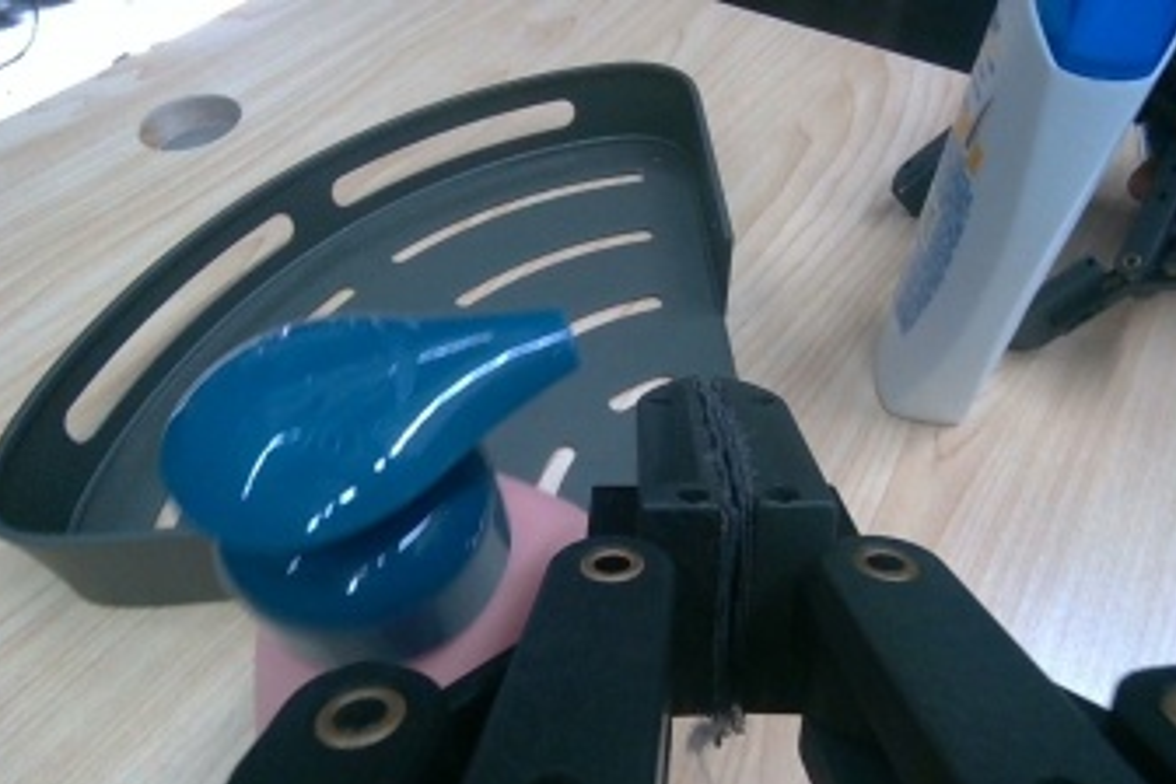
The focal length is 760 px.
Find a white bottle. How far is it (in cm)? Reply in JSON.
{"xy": [1072, 54], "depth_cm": 16.1}
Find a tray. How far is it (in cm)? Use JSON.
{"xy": [565, 218], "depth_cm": 33.1}
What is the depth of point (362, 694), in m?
0.06
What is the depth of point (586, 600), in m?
0.07
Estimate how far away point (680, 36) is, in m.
0.42
